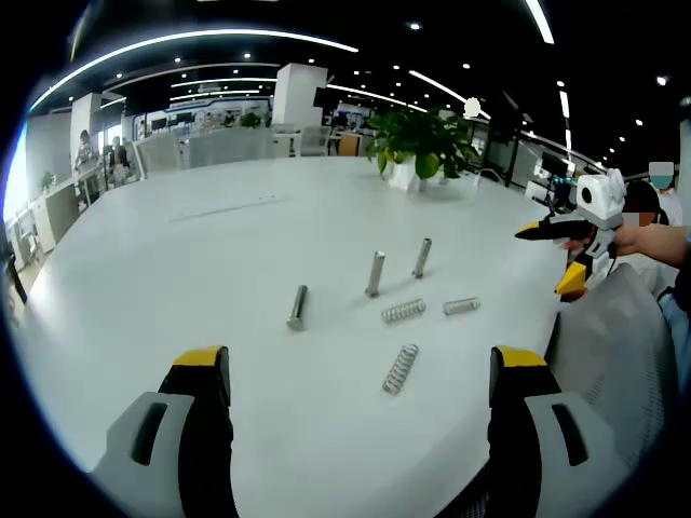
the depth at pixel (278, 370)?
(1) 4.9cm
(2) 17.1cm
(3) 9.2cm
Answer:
2
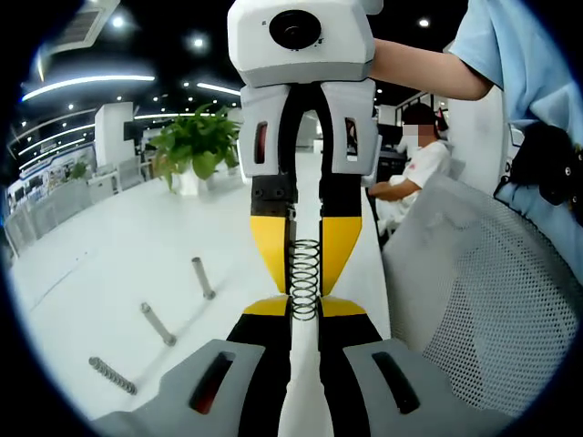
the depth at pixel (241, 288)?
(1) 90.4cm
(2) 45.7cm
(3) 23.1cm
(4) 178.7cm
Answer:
3
